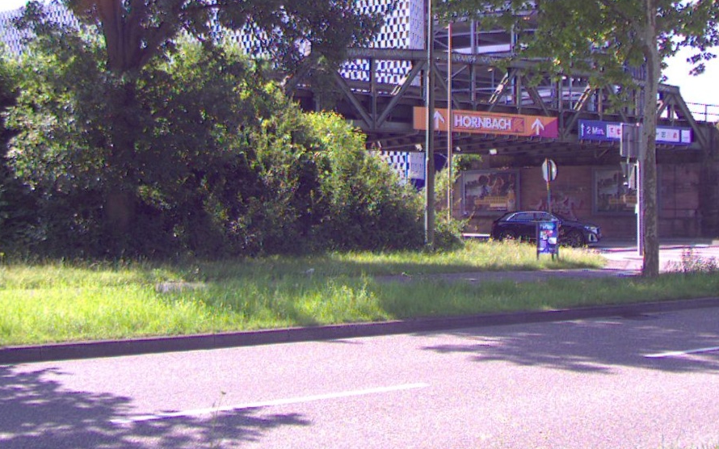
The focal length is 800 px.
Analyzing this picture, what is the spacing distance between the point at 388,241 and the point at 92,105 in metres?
10.4

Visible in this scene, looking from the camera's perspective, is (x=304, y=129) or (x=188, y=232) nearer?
(x=188, y=232)

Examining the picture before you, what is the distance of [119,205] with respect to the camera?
70.2 feet

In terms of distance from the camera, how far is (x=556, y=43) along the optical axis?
18464 millimetres

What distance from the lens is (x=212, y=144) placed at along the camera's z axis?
21476 mm

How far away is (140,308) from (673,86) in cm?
4339

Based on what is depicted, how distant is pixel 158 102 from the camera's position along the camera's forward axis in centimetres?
2116

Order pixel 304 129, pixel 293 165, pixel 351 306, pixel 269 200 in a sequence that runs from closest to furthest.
pixel 351 306 < pixel 269 200 < pixel 293 165 < pixel 304 129

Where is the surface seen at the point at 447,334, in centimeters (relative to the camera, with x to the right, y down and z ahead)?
(109, 133, 1018)

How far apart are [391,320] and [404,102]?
2815 centimetres

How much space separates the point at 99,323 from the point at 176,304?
1.07 metres

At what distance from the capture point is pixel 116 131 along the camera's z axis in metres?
19.8

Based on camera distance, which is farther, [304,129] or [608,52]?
[304,129]

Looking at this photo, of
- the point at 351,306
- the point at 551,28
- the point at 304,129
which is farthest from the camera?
the point at 304,129

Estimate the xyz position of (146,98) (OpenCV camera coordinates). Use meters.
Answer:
(-6.37, -3.62, 23.25)

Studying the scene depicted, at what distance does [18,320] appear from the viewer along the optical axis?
29.6 ft

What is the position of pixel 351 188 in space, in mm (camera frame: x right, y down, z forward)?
(-292, -1110, 25484)

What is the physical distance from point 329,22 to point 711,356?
14.4 meters

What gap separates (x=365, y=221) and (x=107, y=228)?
7.97m

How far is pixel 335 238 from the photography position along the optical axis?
80.7 ft

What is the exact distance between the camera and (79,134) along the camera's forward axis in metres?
19.5

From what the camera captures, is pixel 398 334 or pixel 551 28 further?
pixel 551 28

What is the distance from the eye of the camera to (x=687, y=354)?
28.1ft
